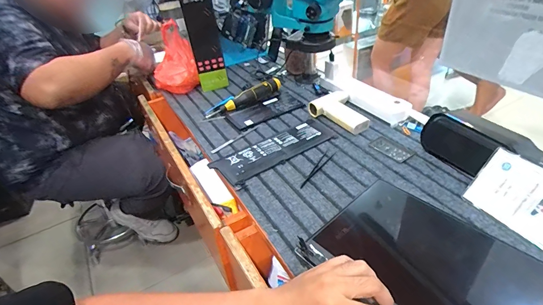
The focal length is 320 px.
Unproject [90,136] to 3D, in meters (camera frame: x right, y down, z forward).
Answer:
(-0.636, -0.057, 1.138)

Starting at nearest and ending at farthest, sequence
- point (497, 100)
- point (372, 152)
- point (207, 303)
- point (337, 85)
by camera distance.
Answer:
point (207, 303) < point (372, 152) < point (337, 85) < point (497, 100)

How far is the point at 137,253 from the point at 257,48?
1094 mm

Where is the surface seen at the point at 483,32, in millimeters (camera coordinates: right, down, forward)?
(364, -206, 553)

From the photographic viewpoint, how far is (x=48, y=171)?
1.06m

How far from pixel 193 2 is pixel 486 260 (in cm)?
92.3

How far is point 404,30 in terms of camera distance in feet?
5.44

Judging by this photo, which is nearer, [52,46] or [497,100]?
[52,46]

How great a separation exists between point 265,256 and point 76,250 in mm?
1334

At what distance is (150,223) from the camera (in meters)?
1.43

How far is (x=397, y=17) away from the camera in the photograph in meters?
1.49

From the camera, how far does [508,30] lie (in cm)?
51.8

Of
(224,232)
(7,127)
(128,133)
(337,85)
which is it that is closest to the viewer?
(224,232)

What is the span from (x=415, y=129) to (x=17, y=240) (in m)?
1.98

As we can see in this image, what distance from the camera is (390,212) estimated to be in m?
0.98

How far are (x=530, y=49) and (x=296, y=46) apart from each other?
48.8 cm

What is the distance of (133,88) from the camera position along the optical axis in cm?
151.1

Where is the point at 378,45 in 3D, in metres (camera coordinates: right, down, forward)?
(0.575, -0.575, 1.737)

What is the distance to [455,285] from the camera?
85.4cm

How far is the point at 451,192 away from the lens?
21.51 inches

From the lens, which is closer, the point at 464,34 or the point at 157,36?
the point at 464,34

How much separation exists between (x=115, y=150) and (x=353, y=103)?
0.78 meters
